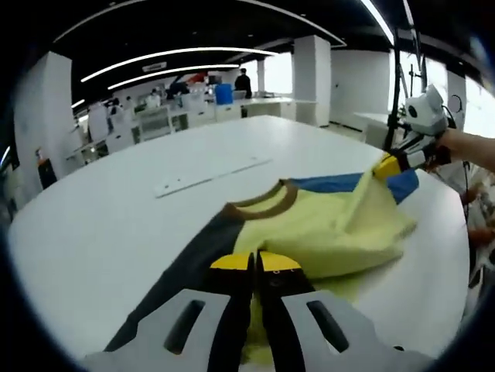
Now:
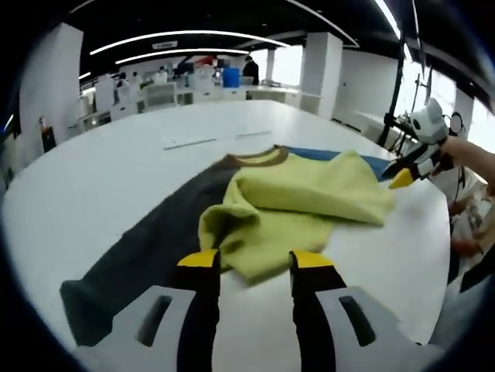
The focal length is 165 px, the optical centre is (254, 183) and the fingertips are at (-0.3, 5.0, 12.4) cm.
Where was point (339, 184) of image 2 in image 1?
[358, 224]
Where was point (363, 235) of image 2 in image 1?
[386, 278]
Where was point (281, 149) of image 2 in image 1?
[288, 186]
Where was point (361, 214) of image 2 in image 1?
[383, 256]
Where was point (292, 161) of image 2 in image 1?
[302, 201]
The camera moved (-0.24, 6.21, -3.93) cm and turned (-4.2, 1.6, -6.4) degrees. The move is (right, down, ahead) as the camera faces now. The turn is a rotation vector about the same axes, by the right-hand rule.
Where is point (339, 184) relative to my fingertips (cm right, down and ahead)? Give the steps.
Match in image 1: (358, 224)
Lens distortion: too large to triangulate
Depth ~ 26.3 cm
Right of the camera ~ 15.1 cm
Down from the camera ~ 0.3 cm
Offset = (right, down, depth) - fingertips = (15.1, 0.3, 26.3) - (-0.3, 5.0, 12.4) = (15.4, -4.7, 13.9) cm
Would the fingertips close on that exact spot? no
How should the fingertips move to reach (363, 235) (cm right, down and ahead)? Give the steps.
Match in image 1: (386, 278)
Lens distortion: too large to triangulate
Depth ~ 17.6 cm
Right of the camera ~ 14.7 cm
Down from the camera ~ 7.1 cm
Offset = (right, down, depth) - fingertips = (14.7, 7.1, 17.6) - (-0.3, 5.0, 12.4) = (15.0, 2.1, 5.2) cm
Would the fingertips close on that exact spot? no
